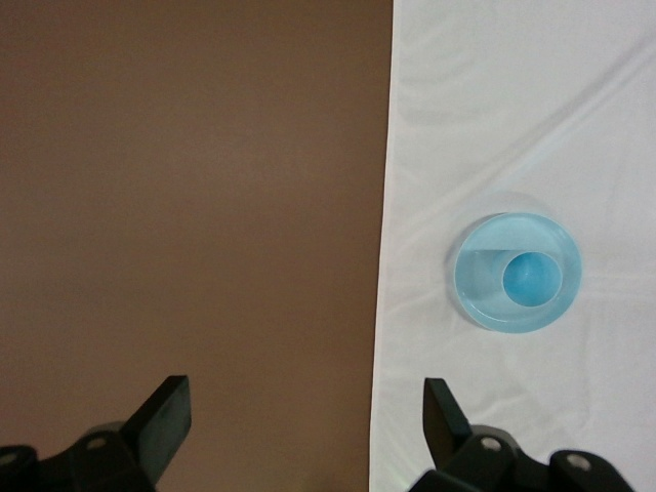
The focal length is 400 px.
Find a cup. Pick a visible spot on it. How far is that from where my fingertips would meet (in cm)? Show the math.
Where the fingertips would meet: at (306, 400), depth ≈ 16.4 cm
Cup: at (530, 279), depth ≈ 59.0 cm
Ahead = object depth - fingertip depth = 59.0 - 16.4 = 42.6 cm
Right of the fingertips ≈ 30.8 cm
Down from the fingertips ≈ -1.9 cm
Distance = √(ahead² + right² + down²) = √(42.6² + 30.8² + (-1.9)²) = 52.6 cm
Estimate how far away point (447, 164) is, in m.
0.59
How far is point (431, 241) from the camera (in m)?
0.61
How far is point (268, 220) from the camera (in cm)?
62.9
